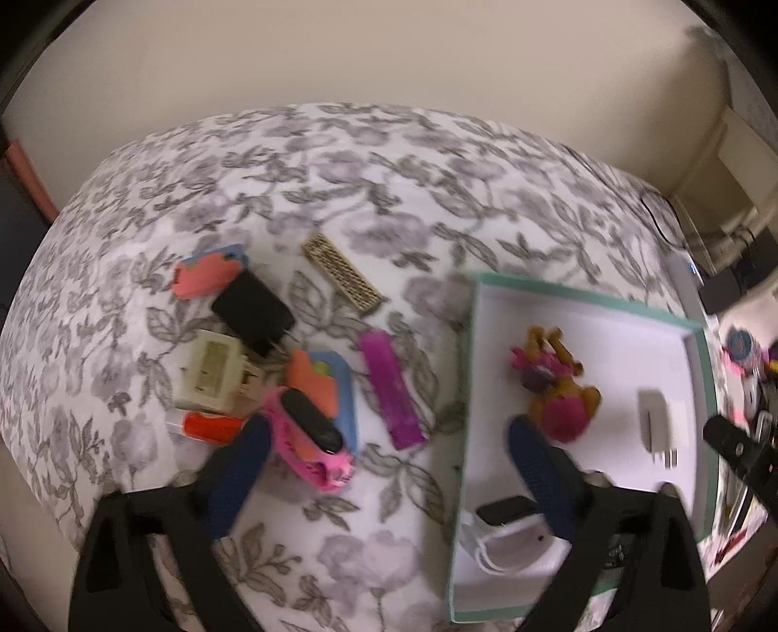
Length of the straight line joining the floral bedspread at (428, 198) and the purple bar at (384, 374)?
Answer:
18.2 cm.
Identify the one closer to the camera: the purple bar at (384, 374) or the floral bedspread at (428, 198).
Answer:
The purple bar.
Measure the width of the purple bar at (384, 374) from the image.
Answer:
2.0 cm.
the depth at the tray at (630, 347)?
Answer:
21.1 cm.
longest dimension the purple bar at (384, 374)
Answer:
8.1 cm.
